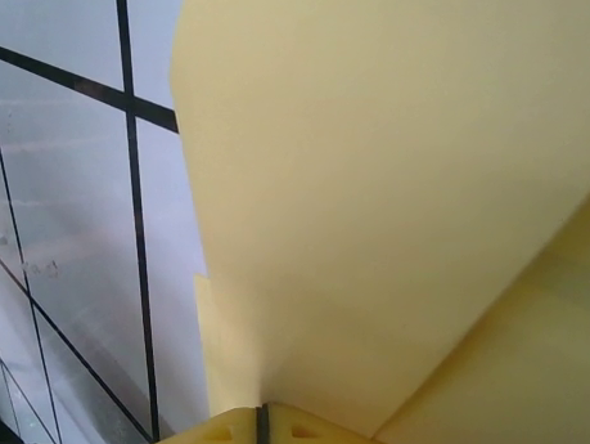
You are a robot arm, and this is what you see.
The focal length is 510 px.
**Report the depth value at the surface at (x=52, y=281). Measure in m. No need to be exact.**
0.17 m

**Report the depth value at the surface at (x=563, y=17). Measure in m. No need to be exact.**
0.04 m

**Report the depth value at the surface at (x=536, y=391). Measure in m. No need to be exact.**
0.06 m

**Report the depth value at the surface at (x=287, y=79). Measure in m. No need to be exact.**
0.07 m

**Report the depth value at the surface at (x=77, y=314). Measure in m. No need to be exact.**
0.16 m

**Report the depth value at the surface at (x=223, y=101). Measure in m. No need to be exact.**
0.08 m

